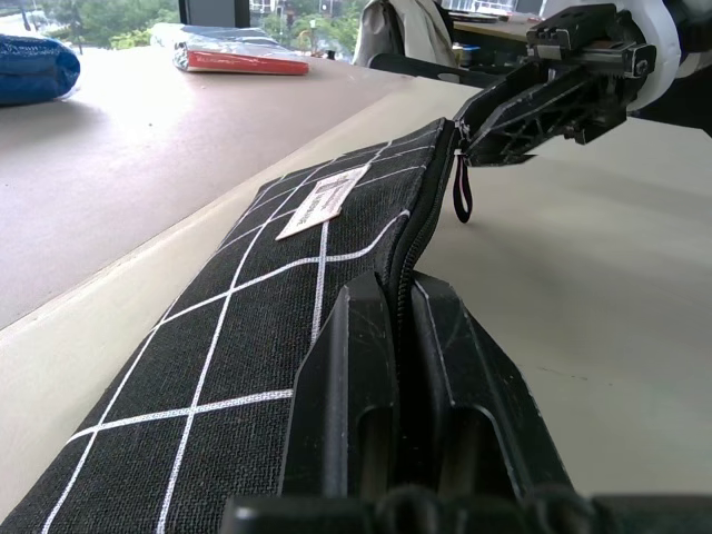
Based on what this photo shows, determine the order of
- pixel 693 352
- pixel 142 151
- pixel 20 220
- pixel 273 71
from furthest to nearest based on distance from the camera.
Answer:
1. pixel 273 71
2. pixel 142 151
3. pixel 20 220
4. pixel 693 352

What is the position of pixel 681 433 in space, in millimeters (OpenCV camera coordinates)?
(124, 64, 165)

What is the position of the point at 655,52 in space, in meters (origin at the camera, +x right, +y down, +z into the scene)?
(0.137, -0.098, 0.198)

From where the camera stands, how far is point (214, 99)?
46.1cm

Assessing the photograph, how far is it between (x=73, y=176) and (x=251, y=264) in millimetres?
214

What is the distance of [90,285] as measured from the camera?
7.97 inches

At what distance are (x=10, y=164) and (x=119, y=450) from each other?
28.2cm

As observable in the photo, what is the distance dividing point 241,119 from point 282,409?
37.5 cm

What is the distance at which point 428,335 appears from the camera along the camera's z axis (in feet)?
0.232

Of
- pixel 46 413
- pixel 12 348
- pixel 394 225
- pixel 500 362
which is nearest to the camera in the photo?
pixel 500 362

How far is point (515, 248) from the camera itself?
10.17 inches

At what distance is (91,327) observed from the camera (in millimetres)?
181

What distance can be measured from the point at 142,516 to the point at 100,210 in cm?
21.8

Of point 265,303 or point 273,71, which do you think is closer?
point 265,303

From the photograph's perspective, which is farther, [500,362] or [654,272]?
[654,272]

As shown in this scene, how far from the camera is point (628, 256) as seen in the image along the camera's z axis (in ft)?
0.879

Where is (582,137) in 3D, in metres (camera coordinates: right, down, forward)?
(0.121, -0.069, 0.234)

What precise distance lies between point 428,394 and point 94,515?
0.082 meters

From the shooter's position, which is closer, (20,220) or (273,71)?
(20,220)

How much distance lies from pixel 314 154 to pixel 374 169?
0.195 metres

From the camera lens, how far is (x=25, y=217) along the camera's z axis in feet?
0.799

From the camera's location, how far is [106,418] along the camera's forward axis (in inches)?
4.84

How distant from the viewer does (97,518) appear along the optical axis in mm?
93
